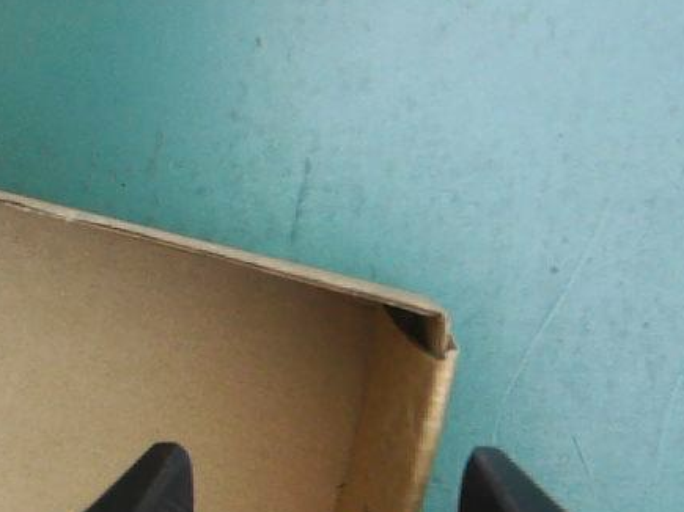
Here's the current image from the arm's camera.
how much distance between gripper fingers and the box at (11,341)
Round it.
Distance is 0.15 metres.

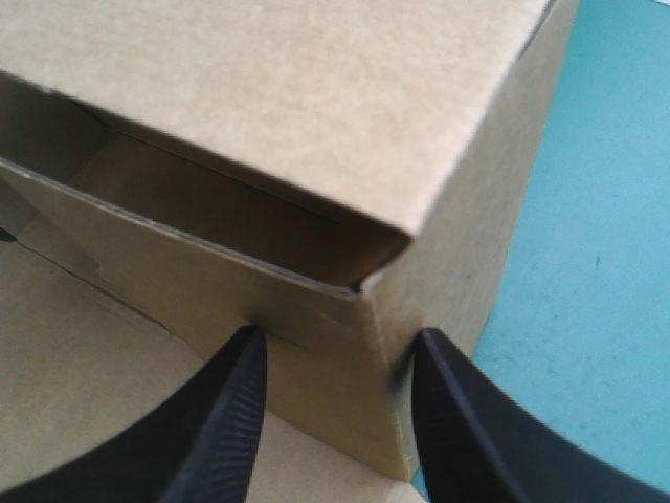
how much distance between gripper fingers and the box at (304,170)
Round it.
Distance is 0.06 metres.

